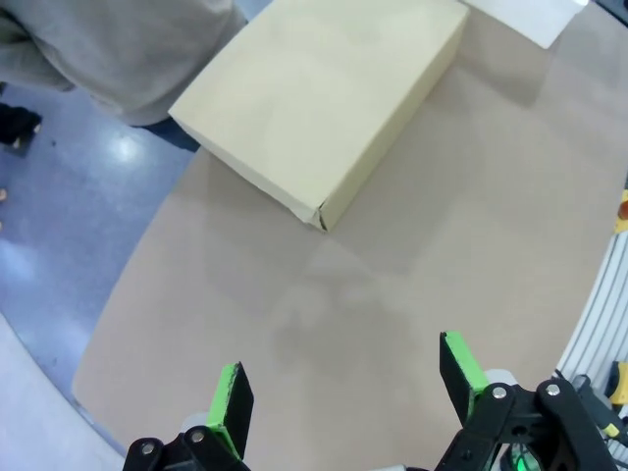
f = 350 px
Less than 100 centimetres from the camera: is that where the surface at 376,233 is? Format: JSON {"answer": true}
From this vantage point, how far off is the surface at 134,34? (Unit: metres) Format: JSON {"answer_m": 0.383}
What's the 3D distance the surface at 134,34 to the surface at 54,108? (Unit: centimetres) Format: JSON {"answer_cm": 181.2}
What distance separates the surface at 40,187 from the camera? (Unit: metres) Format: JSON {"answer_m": 1.470}
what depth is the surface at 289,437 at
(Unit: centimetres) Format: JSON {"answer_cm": 42.6}
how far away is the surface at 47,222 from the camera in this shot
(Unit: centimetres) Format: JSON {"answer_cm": 144.2}
